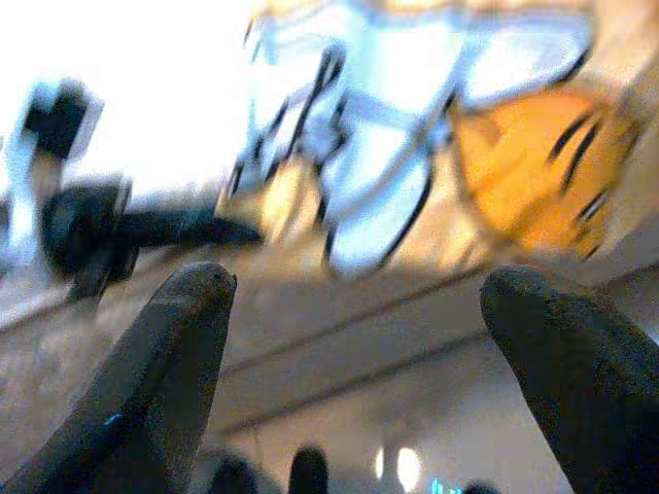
Input: I'd like to know which is nearer the camera: point (563, 358) or point (265, 145).
Output: point (563, 358)
Input: hey which is further back, point (521, 280) or point (300, 105)
Output: point (300, 105)
Input: Point (566, 99) — depth? Round it. Write numbers in words.
Output: ten inches
